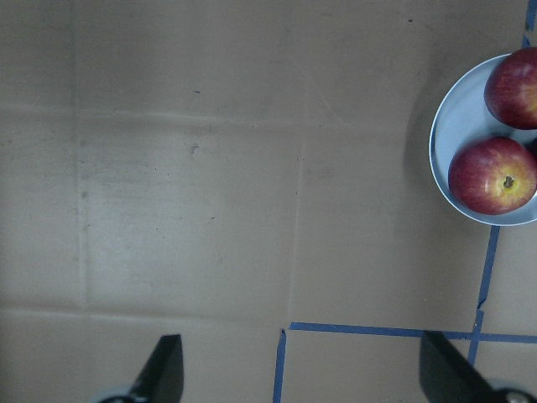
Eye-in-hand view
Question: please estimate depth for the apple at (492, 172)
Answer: 374 millimetres

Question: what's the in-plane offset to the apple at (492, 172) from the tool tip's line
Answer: 200 millimetres to the right, 64 millimetres up

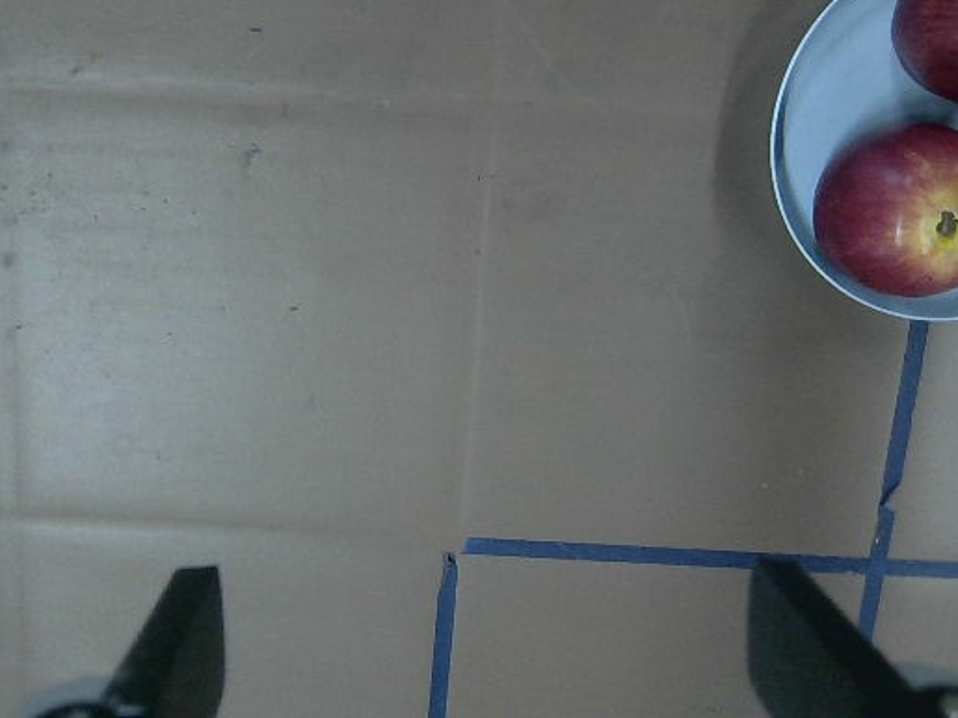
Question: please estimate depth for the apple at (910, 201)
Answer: 374 millimetres

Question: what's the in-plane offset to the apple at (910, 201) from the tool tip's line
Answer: 201 millimetres to the right, 67 millimetres up

